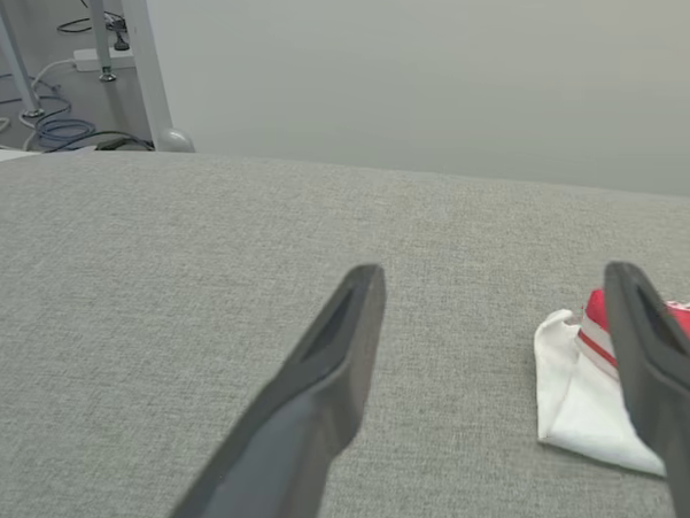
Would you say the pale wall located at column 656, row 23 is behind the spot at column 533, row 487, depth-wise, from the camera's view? yes
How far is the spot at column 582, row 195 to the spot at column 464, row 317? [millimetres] 176 mm
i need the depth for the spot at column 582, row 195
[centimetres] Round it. 38 cm
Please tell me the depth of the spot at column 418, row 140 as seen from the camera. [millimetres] 651 mm
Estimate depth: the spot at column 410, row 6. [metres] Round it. 0.56 m
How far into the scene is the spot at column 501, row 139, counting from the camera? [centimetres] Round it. 62 cm
